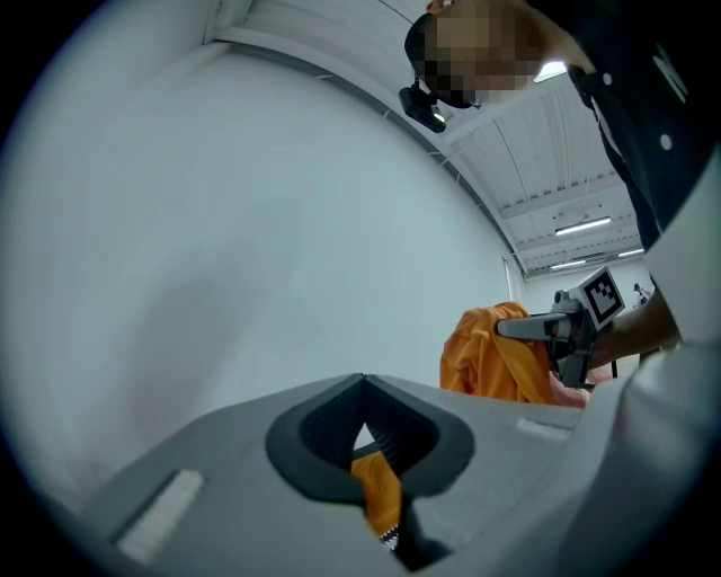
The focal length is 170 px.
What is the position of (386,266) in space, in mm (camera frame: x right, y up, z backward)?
(109, 102, -741)

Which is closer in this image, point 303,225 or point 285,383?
point 285,383

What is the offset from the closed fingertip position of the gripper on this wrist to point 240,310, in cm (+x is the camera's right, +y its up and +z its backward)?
(-33.3, -0.3, -28.6)

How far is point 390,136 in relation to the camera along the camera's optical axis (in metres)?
0.97

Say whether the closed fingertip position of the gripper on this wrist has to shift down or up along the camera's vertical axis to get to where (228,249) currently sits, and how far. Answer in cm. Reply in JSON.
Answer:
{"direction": "up", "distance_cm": 16.4}

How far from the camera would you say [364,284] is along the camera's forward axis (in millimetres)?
652

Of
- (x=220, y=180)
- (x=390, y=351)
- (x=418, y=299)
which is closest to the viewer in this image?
(x=220, y=180)

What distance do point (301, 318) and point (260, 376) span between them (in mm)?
205

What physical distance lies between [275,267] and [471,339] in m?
0.51

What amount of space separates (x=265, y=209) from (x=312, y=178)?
0.24 m

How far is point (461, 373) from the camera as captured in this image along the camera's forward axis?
0.809 ft

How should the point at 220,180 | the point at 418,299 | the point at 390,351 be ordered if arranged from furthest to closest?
the point at 418,299 > the point at 390,351 > the point at 220,180

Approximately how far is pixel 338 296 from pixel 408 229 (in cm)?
56.9

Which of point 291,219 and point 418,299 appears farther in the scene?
point 418,299

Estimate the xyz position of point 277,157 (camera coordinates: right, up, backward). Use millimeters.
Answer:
(-314, 492, -498)

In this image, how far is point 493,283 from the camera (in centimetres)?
172.3

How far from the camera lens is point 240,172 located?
16.47 inches

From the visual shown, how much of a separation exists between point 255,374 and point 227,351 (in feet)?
0.32

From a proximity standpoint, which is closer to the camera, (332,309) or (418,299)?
(332,309)

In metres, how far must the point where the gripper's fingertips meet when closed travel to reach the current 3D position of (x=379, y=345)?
0.56

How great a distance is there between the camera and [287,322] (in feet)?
1.53

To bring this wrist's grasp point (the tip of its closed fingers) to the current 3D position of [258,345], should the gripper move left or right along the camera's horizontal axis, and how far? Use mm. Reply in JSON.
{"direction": "left", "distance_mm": 291}

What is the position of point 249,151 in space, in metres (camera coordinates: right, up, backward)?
(-0.398, 0.488, -0.435)

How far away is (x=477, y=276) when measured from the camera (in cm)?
140.3

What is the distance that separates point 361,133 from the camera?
79.0 centimetres

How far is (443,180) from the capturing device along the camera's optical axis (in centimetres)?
134.8

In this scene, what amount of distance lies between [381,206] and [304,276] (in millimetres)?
526
